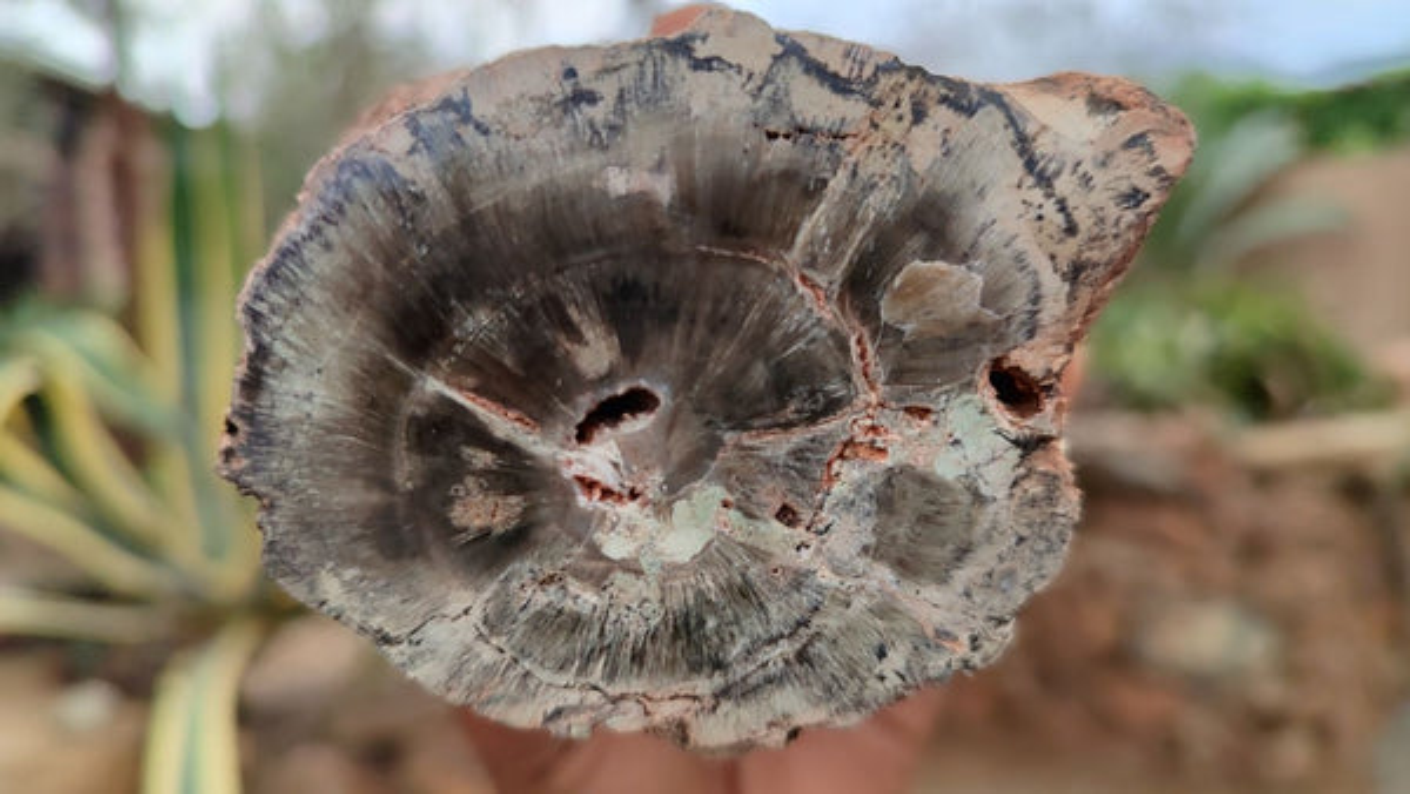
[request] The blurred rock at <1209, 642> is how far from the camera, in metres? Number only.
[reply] 1.01
